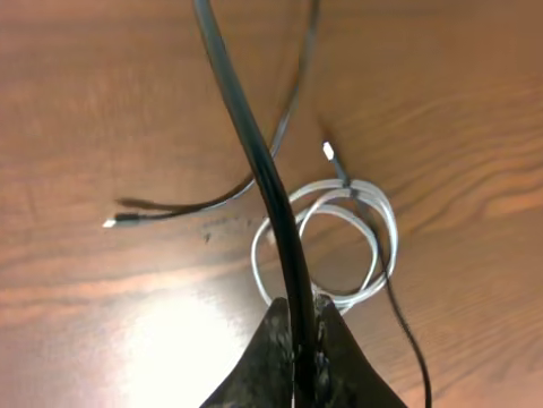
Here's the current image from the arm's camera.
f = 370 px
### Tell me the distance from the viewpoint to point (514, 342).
About 37.3 cm

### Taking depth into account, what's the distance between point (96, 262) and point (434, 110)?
About 33.3 cm

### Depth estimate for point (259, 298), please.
About 34.2 cm

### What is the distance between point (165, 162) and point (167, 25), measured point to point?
About 11.2 cm

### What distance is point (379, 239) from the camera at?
About 34.5 cm

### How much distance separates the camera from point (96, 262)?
About 32.7 cm

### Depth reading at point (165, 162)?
About 32.0 cm

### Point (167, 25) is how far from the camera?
About 30.5 cm

